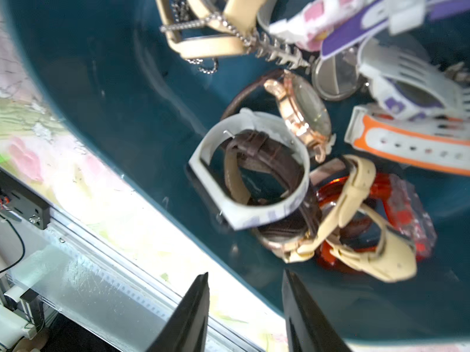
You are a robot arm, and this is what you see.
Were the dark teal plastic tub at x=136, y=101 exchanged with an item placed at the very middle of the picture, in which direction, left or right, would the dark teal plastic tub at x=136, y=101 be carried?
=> right
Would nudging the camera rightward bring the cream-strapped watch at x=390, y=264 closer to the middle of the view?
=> yes
